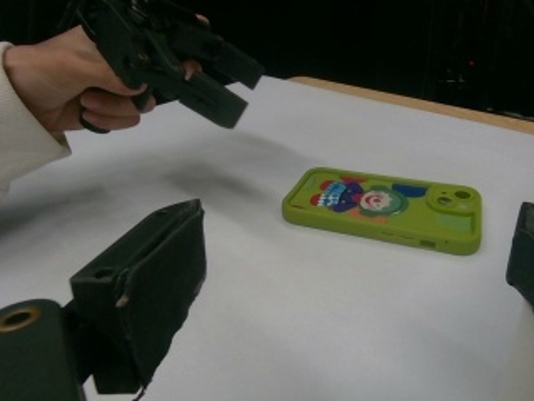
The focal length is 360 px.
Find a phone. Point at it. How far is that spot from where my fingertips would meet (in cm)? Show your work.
Where the fingertips would meet: pixel (348, 220), depth ≈ 11.2 cm
Phone: pixel (418, 213), depth ≈ 27.6 cm
Forward = object depth - fingertip depth = 27.6 - 11.2 = 16.4 cm
Right of the fingertips ≈ 6.6 cm
Down from the fingertips ≈ 0.4 cm
Distance = √(forward² + right² + down²) = √(16.4² + 6.6² + 0.4²) = 17.7 cm
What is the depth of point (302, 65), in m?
1.64
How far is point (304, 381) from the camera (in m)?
0.18
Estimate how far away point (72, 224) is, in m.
0.30
